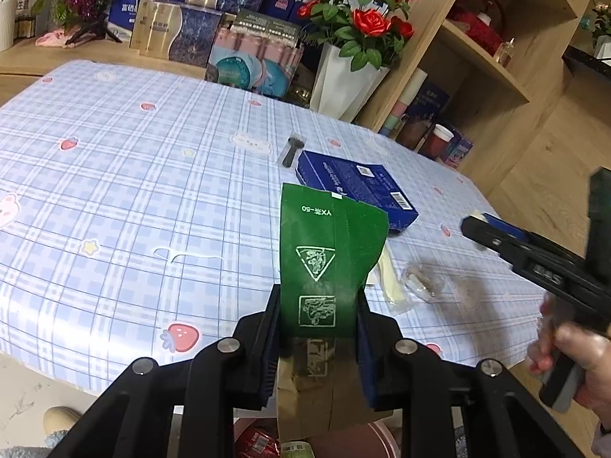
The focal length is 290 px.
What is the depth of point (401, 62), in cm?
61.8
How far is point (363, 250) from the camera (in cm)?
11.9
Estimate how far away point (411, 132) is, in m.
0.802
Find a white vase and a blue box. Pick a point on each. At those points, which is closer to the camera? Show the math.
White vase: pixel (342, 91), depth ≈ 64.8 cm
Blue box: pixel (368, 184), depth ≈ 40.7 cm
Comparison: 40.7 < 64.8
Closer to the camera: blue box
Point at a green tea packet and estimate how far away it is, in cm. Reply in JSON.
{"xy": [331, 234], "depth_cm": 11.7}
